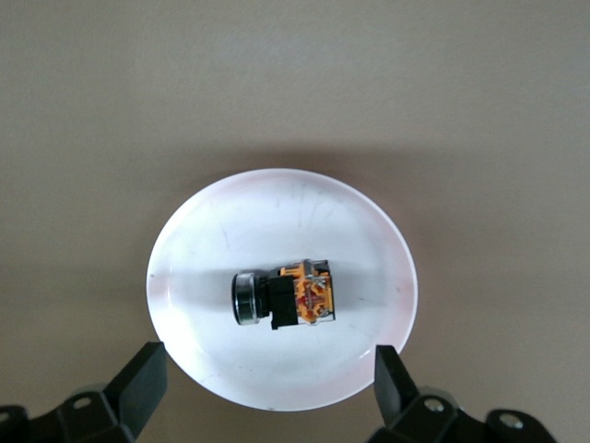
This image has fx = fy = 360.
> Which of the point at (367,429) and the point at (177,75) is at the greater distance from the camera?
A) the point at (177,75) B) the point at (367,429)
B)
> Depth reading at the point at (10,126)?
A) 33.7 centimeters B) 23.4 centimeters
B)
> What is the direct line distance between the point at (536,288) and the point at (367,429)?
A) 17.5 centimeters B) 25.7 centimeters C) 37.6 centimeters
A)
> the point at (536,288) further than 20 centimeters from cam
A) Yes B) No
A)
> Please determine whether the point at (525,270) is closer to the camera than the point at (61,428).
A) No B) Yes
A)
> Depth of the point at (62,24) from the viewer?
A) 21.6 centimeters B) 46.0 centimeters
A)
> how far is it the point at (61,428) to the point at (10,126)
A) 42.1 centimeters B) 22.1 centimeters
B)
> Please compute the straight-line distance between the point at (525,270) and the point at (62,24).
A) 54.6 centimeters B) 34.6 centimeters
B)
